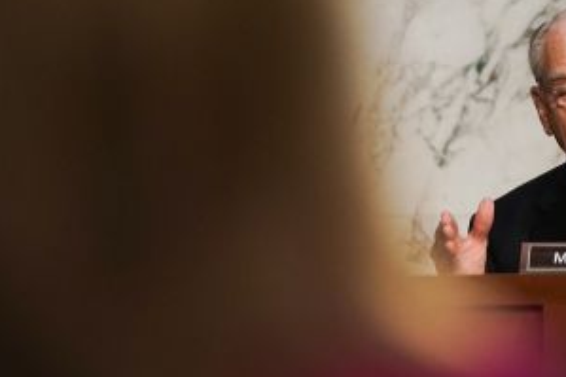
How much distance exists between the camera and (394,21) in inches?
402

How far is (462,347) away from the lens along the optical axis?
144 cm

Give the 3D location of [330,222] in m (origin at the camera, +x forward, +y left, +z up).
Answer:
(1.34, -0.02, -0.01)

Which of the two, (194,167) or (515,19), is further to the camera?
(515,19)

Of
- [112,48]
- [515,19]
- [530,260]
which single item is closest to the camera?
[112,48]

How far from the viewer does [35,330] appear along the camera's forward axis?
123 centimetres

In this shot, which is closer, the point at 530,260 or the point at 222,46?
the point at 222,46

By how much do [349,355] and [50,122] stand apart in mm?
141

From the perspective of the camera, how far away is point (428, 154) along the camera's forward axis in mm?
10102

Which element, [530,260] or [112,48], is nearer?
[112,48]

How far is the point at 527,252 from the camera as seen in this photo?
6779 mm

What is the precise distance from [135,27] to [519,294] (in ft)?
17.0

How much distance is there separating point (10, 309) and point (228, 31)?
0.43 feet

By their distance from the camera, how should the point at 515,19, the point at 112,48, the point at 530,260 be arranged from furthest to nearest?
the point at 515,19 > the point at 530,260 > the point at 112,48

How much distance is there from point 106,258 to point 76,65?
0.07 metres

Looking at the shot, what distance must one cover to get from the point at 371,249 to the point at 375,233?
0.08 feet

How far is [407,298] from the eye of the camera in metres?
1.43

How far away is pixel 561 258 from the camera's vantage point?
266 inches

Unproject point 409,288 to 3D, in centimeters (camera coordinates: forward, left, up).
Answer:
(149, -5, -4)

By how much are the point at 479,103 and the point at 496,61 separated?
0.13 metres

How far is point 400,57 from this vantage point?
33.4 ft

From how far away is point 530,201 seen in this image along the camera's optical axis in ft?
26.2

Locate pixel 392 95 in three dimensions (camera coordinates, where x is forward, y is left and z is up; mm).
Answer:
(10117, -314, 266)
